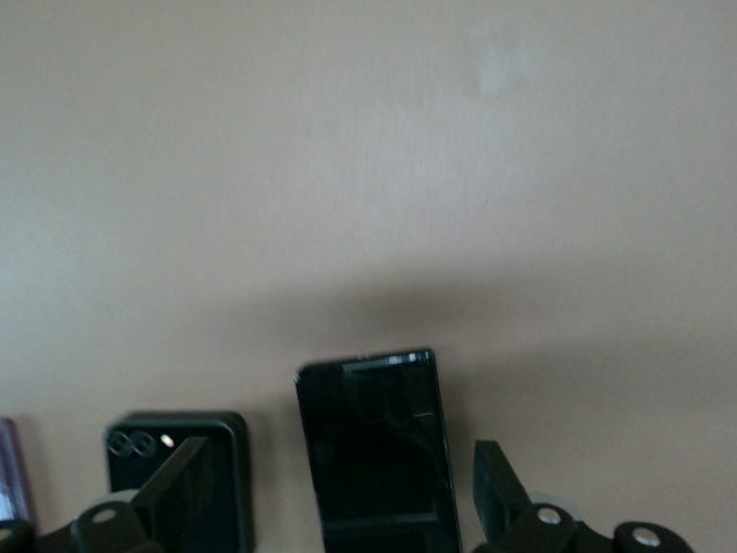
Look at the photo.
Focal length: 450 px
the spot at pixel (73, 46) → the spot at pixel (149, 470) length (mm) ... 218
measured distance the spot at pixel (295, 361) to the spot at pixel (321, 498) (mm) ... 70
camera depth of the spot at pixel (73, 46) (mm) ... 221
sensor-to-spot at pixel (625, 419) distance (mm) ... 222
